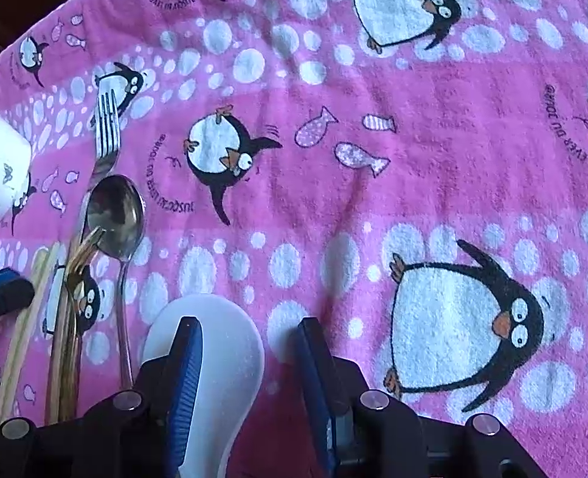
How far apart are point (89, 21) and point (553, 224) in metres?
0.316

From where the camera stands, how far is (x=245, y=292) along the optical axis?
0.140 m

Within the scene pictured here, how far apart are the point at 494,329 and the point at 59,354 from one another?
7.71 inches

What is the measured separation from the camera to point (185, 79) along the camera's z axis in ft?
0.651

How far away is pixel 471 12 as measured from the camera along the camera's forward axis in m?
0.138

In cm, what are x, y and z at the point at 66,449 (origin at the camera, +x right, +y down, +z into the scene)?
(-4.8, 4.7, 6.1)

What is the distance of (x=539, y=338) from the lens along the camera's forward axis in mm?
96

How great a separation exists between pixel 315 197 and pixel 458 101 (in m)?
0.071

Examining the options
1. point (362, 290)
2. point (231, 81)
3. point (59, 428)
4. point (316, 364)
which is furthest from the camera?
point (231, 81)

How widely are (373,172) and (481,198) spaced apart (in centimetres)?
4.2

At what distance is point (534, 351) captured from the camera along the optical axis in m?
0.095

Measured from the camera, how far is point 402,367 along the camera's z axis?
0.109 metres

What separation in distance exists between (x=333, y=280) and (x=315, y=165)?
0.048 metres

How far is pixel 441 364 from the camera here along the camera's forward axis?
0.105 m

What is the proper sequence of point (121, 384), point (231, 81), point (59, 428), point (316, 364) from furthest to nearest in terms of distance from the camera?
1. point (231, 81)
2. point (121, 384)
3. point (316, 364)
4. point (59, 428)

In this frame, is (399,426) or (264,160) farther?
(264,160)

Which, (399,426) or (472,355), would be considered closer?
(399,426)

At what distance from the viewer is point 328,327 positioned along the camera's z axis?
0.122 meters

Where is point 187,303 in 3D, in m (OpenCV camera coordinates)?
(-0.043, 0.026, 0.146)

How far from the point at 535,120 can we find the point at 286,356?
130mm

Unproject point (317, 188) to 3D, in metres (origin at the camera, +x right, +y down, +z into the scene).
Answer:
(0.009, -0.020, 0.144)

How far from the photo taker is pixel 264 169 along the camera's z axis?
15.7 centimetres

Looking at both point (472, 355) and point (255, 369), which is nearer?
point (472, 355)
